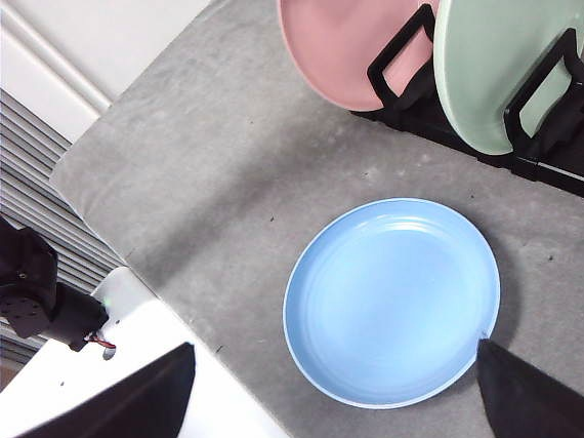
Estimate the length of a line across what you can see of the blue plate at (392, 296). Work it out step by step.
Actual size ≈ 19.6 cm
Opposite edges: (334, 397), (447, 208)
Size in the image = √((447 − 334)² + (397 − 208)²) = 220 px
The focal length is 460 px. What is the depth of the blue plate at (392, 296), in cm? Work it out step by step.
Distance from the camera = focal length × actual size / size in the image = 460 × 19.6 / 220 = 41.0 cm
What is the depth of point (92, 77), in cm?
142.4
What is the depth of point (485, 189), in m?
0.452
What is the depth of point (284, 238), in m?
0.524
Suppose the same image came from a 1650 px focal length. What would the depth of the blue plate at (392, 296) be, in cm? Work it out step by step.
Distance from the camera = focal length × actual size / size in the image = 1650 × 19.6 / 220 = 147.0 cm
